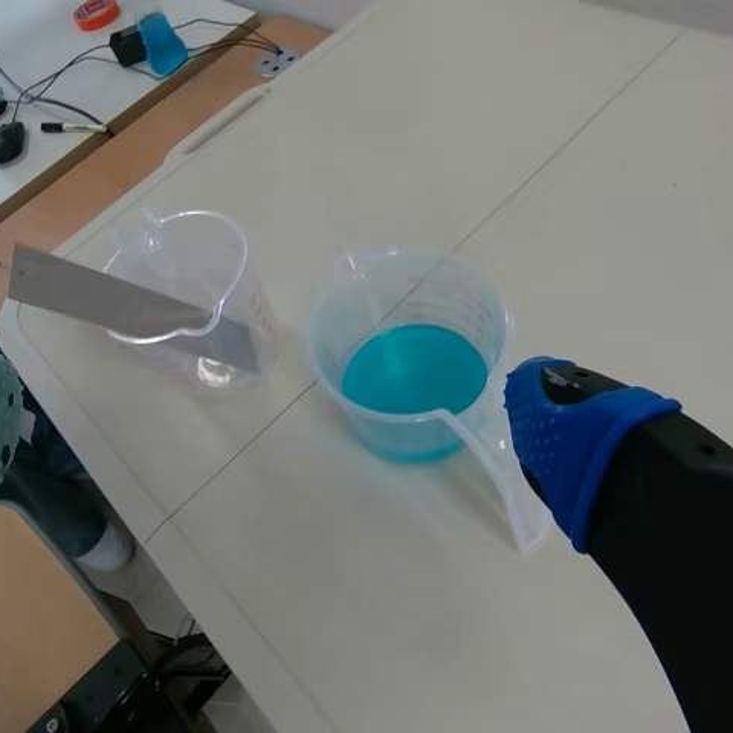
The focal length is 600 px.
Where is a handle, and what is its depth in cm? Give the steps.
Position in the image: (246, 100)
Opposite edges: (165, 163), (267, 86)
Span in pixels = sqrt((267 - 165)^2 + (163 - 86)^2) = 128 px
True span ≈ 12.4 cm
Distance = focal length * true span / span in pixels = 600 * 12.4 / 128 = 58.1 cm
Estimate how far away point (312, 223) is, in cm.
45.0
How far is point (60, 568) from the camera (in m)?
0.583
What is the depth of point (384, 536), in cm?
31.7
